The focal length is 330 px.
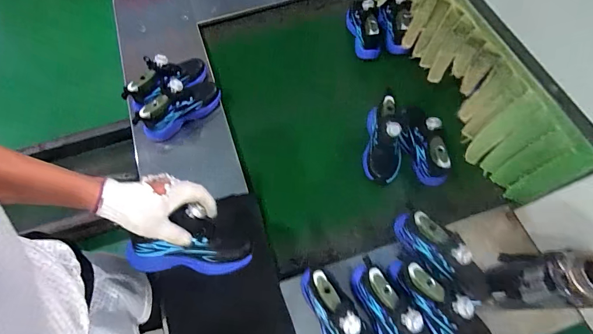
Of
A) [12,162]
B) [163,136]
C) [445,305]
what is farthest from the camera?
[163,136]

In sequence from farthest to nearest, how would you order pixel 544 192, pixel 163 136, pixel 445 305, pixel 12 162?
pixel 163 136, pixel 544 192, pixel 445 305, pixel 12 162

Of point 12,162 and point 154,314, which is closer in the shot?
point 12,162

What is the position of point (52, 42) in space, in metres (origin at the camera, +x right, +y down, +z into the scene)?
(-1.656, -0.845, 2.073)

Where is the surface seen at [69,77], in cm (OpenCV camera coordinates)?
(-161.0, -63.3, 217.5)

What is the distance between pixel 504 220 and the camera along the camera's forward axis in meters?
0.733

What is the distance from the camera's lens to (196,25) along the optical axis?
97.7 centimetres

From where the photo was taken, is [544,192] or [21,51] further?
[21,51]

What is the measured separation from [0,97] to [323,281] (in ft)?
8.647

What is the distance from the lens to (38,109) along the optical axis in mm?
2201

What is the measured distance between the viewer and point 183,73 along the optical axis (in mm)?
815

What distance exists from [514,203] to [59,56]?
2.642m

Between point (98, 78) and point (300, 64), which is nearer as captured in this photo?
point (300, 64)

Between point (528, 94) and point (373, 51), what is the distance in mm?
389

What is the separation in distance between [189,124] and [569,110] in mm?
770

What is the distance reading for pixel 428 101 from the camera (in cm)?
89.0

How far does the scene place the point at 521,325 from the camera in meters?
0.655

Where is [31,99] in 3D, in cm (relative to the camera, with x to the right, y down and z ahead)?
(-186.5, -47.0, 215.2)

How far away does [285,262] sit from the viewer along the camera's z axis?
0.705m

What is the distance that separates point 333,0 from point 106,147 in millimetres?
1047

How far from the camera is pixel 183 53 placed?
42.22 inches

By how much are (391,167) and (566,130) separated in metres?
0.312

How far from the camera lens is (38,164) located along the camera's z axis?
15.54 inches
